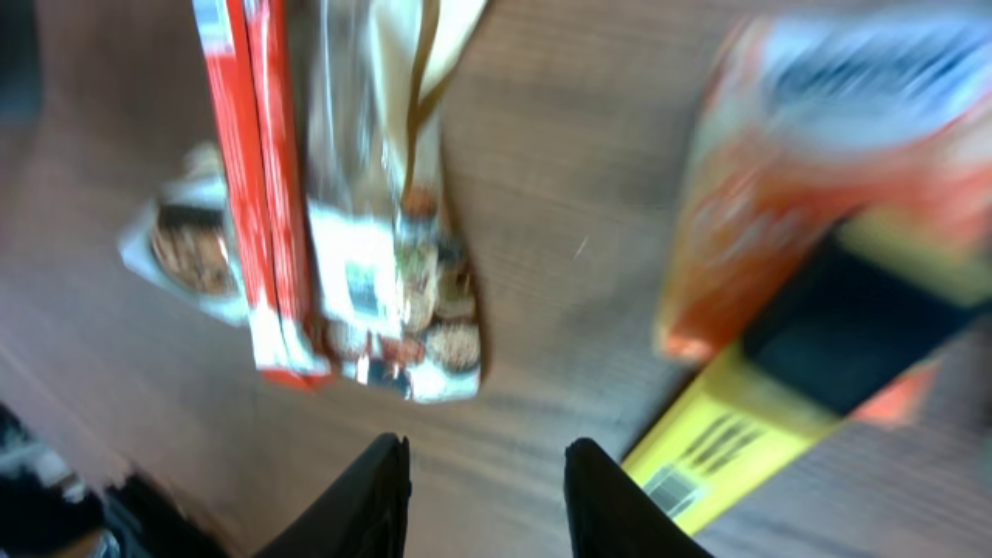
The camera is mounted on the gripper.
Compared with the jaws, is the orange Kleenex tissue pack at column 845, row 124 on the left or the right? right
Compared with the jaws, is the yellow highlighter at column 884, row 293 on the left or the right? right
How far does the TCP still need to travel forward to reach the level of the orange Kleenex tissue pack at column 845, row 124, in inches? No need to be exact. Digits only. 1
